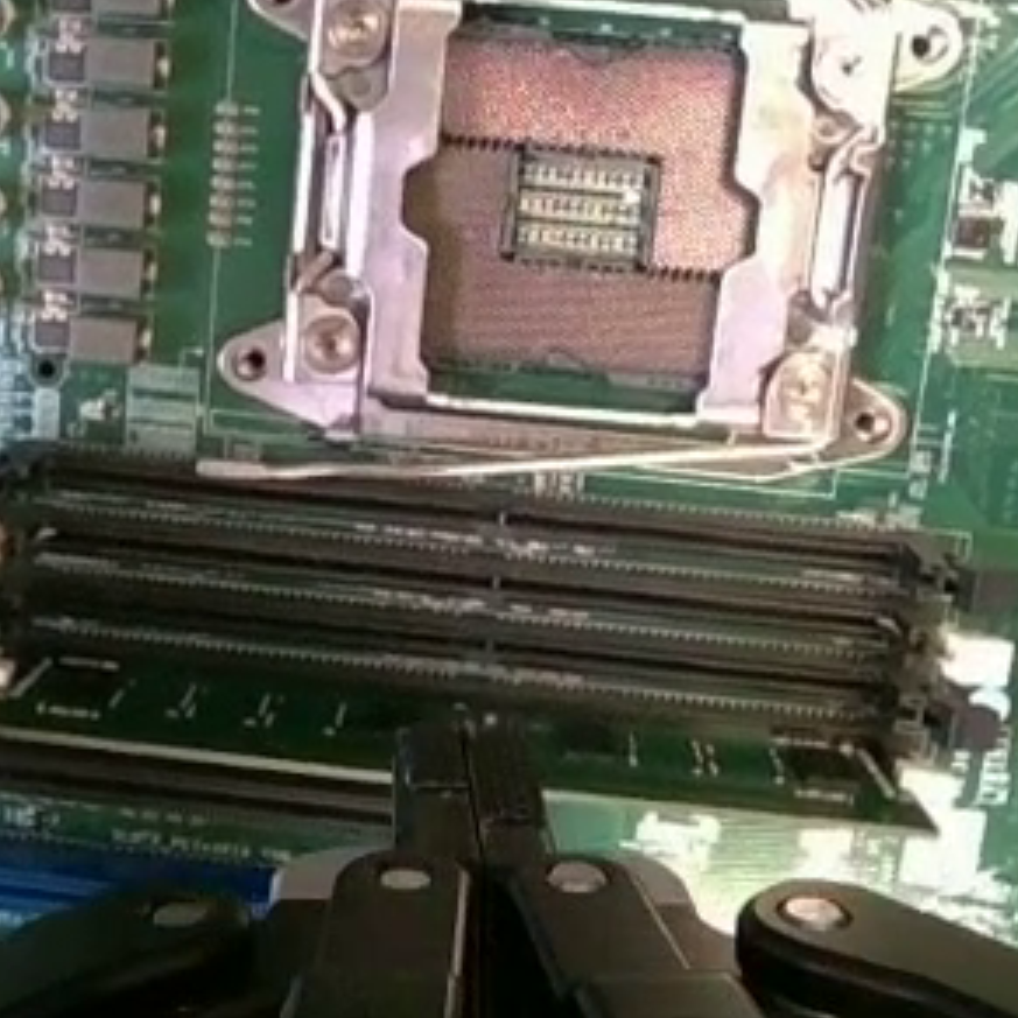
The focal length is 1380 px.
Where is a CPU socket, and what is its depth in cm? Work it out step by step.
Position in the image: (585, 194)
Opposite edges: (299, 163), (867, 215)
Apparent size = sqrt((867 - 299)^2 + (215 - 163)^2) = 570 px
Real size: about 8.1 cm
Depth = focal length * real size / apparent size = 1380 * 8.1 / 570 = 19.6 cm
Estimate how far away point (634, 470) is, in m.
0.206
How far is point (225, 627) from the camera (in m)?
0.214
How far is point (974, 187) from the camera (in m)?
0.197
